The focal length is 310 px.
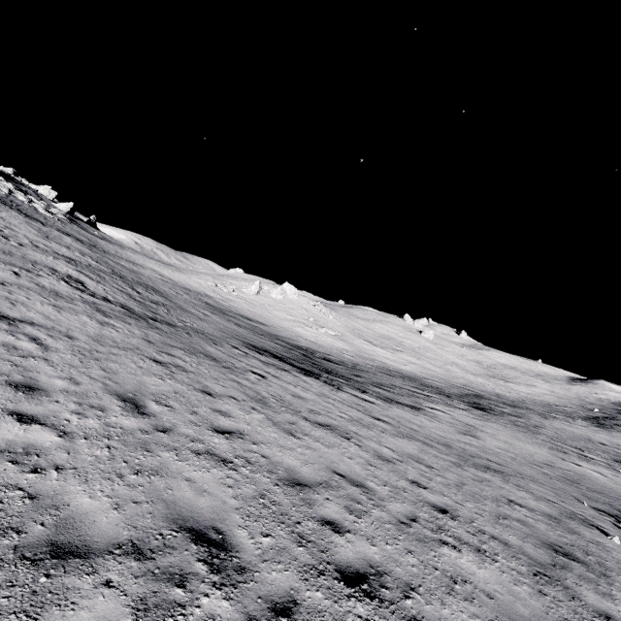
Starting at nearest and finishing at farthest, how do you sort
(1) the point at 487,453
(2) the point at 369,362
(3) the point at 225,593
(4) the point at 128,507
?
1. (3) the point at 225,593
2. (4) the point at 128,507
3. (1) the point at 487,453
4. (2) the point at 369,362

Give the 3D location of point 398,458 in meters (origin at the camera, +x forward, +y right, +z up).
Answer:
(10.15, 2.87, -4.84)

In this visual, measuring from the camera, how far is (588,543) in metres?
8.98

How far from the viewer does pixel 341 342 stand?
43250mm

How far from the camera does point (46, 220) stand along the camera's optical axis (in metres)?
32.4

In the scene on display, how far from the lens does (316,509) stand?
6.03 meters

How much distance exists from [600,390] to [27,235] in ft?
366

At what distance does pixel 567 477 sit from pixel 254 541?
58.3 feet

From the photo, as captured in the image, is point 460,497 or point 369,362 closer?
point 460,497

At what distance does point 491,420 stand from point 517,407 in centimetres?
1983

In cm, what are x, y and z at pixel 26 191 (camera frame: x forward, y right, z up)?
(4300, -3930, 1646)

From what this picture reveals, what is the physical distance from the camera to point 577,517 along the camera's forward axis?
1066 centimetres

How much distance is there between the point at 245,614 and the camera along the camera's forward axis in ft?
12.0

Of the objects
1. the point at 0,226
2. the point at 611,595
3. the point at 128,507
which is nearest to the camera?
the point at 128,507

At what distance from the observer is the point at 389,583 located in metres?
4.90

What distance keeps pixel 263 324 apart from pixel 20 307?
85.5 feet

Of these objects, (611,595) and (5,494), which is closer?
(5,494)

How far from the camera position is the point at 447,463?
11477mm

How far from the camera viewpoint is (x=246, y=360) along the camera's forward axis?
14859mm

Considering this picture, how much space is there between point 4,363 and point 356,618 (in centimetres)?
828

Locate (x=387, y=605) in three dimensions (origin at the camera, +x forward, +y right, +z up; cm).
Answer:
(449, 112, -427)

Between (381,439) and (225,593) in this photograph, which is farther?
(381,439)

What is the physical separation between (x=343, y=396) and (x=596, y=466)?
1822 cm
